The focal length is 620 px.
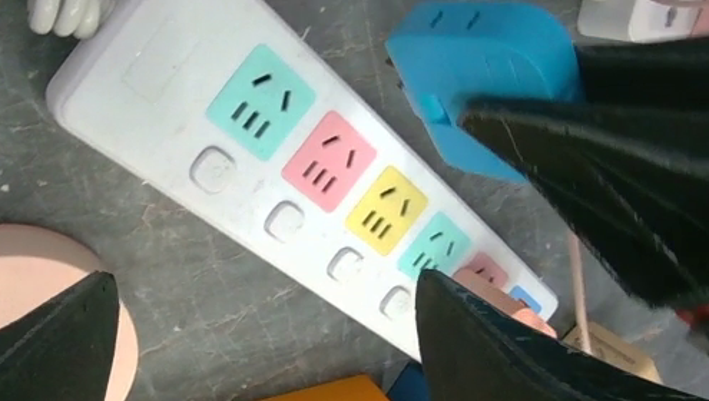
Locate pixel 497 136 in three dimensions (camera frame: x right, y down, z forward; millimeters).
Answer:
(42, -19, 195)

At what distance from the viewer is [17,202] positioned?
226 mm

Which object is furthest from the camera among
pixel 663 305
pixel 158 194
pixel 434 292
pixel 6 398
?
pixel 158 194

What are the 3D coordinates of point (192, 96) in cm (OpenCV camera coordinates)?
(-5.8, -3.7, 21.8)

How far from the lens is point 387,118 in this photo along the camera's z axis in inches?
12.04

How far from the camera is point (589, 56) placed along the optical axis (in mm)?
183

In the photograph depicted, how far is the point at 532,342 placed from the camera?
10.3cm

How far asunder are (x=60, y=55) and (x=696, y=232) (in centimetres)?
21.0

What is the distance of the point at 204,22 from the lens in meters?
0.21

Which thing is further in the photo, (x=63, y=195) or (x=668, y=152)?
(x=63, y=195)

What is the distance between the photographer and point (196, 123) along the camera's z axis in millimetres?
222

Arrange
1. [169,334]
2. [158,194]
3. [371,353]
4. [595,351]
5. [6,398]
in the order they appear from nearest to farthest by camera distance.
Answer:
[6,398], [158,194], [169,334], [371,353], [595,351]

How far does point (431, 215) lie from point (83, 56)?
0.17m

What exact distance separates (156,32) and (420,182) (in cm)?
13.9

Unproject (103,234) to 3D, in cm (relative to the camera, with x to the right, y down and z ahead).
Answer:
(-10.5, 1.4, 24.9)

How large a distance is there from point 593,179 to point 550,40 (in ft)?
0.13

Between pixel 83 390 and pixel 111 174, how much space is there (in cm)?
14.4

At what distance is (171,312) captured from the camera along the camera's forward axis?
280 millimetres

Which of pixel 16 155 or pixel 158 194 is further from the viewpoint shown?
pixel 158 194

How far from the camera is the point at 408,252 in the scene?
0.997ft

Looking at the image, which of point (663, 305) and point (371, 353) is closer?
point (663, 305)

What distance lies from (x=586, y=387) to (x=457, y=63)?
0.404 feet

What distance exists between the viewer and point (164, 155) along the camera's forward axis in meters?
0.22
